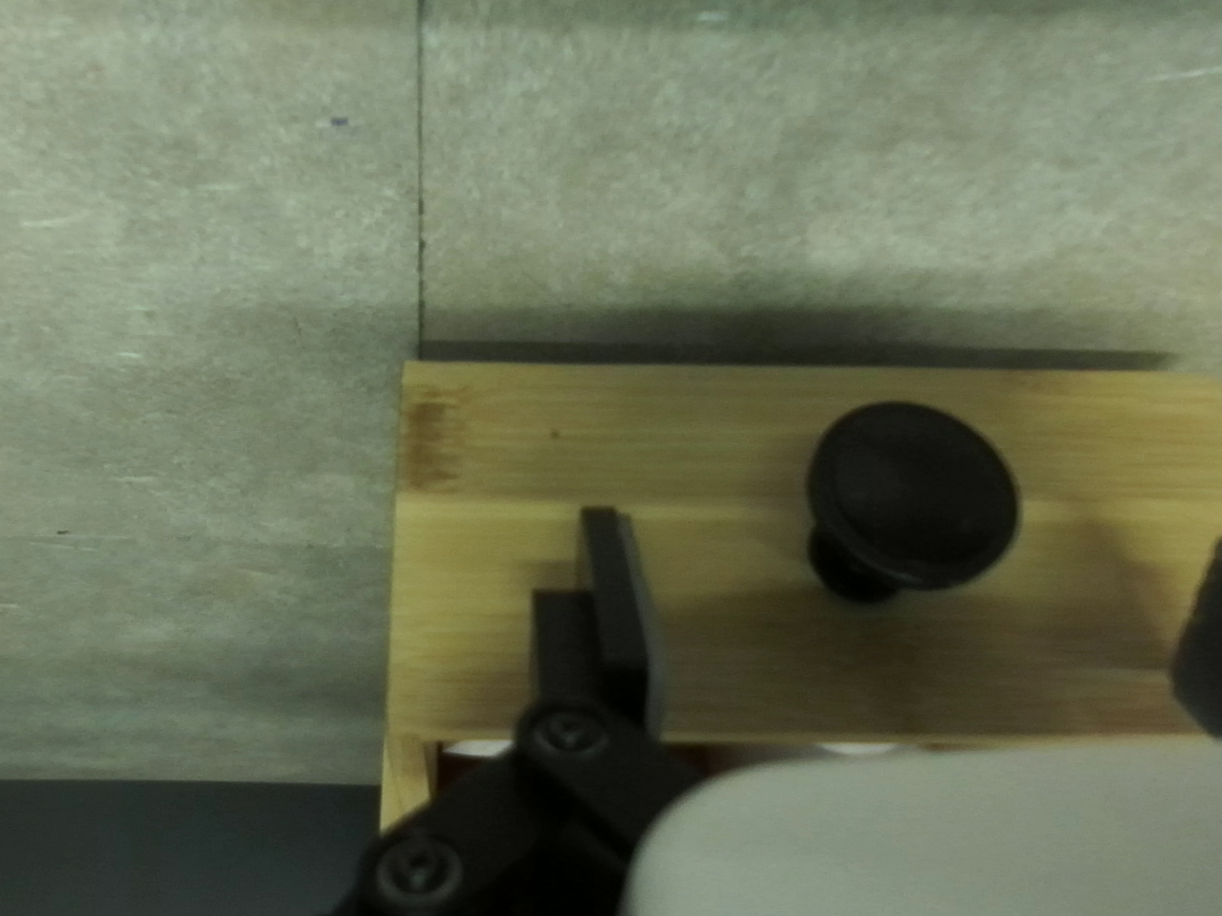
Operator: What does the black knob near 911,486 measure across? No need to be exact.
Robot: 3cm
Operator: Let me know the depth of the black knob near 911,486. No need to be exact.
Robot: 16cm
